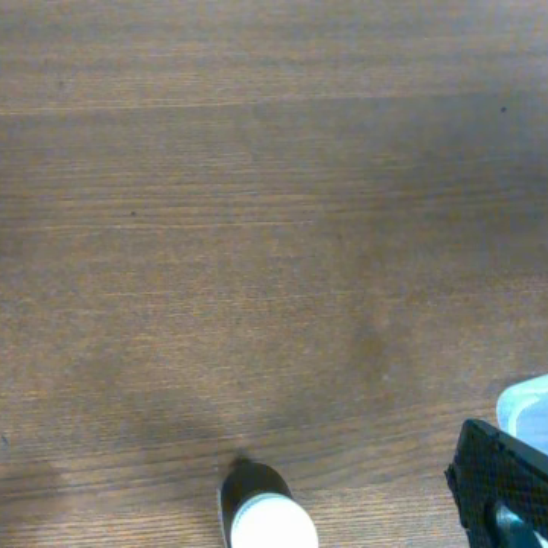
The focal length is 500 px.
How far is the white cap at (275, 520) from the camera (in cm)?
17.9
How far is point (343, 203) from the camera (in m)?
0.352
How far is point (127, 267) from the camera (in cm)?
33.1
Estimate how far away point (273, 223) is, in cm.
34.5
